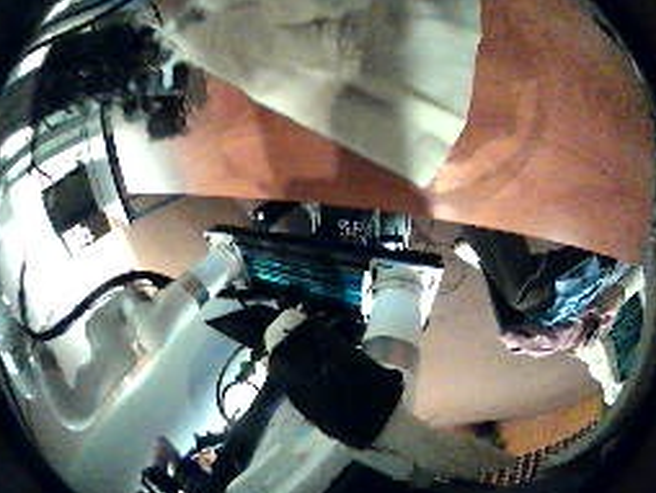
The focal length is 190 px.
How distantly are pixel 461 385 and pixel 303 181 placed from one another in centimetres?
271.0

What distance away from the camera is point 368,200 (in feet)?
0.79

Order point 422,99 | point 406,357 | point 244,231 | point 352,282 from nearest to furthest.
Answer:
point 422,99, point 406,357, point 352,282, point 244,231

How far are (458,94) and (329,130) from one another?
5.60 inches

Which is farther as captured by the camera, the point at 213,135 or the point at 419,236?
the point at 419,236

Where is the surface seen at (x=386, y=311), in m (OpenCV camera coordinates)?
(0.096, 0.107, 0.308)

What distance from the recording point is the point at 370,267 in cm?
35.6

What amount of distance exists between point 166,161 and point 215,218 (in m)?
1.39

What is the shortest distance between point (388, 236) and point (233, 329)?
587 millimetres

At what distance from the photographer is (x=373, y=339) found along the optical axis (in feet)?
0.89

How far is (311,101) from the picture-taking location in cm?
17.7

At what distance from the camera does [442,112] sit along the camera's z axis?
0.15 meters

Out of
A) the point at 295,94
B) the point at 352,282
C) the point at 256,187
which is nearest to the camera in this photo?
the point at 295,94

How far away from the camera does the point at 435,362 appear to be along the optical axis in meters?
1.58

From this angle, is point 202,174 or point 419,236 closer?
point 202,174

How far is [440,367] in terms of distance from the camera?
160.1 centimetres

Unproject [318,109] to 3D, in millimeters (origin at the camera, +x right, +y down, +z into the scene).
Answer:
(-9, -147, 180)

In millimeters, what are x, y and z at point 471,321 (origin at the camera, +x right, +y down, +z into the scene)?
(1054, 564, 1188)

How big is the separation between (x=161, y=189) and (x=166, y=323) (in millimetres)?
359

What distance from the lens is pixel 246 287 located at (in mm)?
555

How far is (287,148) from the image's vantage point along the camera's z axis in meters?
0.24

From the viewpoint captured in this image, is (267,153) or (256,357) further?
(256,357)

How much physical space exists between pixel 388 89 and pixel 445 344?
1.86m
